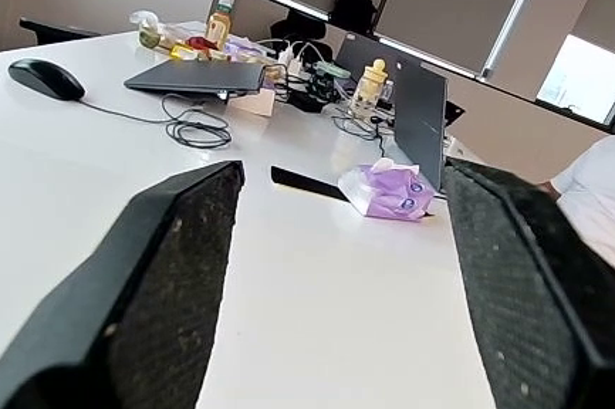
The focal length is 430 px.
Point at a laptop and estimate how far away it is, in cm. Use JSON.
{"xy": [198, 78], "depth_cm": 86.0}
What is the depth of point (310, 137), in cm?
92.0
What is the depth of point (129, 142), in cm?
56.8
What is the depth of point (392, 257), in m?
0.547
